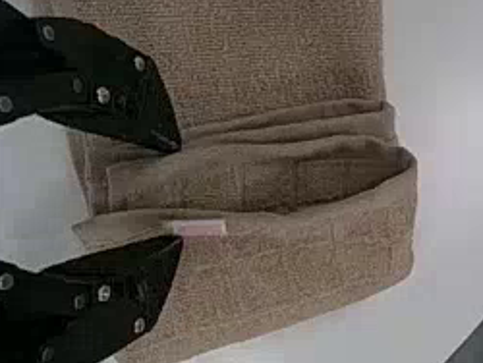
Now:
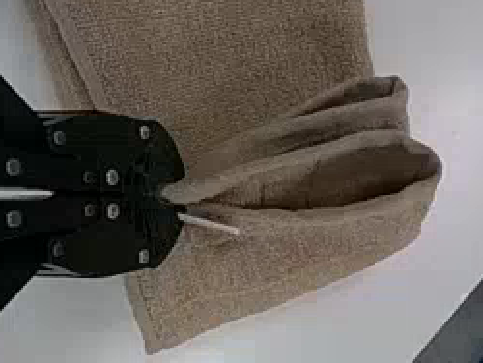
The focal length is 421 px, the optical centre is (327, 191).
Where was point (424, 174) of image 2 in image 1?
moved
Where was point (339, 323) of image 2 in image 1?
[354, 342]
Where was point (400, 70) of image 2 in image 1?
[424, 85]
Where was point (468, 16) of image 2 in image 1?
out of view
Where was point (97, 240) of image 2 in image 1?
moved
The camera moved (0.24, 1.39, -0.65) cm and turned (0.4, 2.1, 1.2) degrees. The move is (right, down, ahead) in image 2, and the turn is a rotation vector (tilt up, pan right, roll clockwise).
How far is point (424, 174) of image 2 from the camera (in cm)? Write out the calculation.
Same point in image 1: it moved, so can't triangulate
Depth by eye ≈ 25.2 cm
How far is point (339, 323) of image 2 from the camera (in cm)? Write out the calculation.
Same point in image 1: (354, 342)
Lens distortion: small
Corrected for the turn = (354, 342) rotated by (-0.4, -2.1, -1.2) degrees = (342, 345)
Shift in y = 345 - 323 = 22 px
Pixels from centre = 345 - 191 = 154 px
Depth = (focal length * move down - pixels from centre * move ahead) / shift = (421 * 1.39 - 154 * (-0.65)) / 22 = (585.19 - (-100.1)) / 22 = 685.29 / 22 = 31.1 cm
